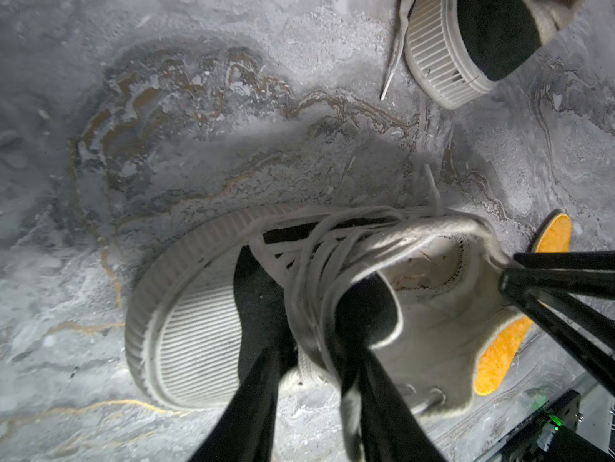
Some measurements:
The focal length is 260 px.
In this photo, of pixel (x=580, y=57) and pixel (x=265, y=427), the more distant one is pixel (x=580, y=57).
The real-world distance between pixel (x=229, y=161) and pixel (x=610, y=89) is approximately 517 mm.
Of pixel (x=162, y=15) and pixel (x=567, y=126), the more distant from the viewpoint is pixel (x=567, y=126).
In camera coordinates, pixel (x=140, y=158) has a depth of 133 mm.
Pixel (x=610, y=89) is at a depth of 330 mm.
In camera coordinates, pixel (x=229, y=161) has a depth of 150 mm.
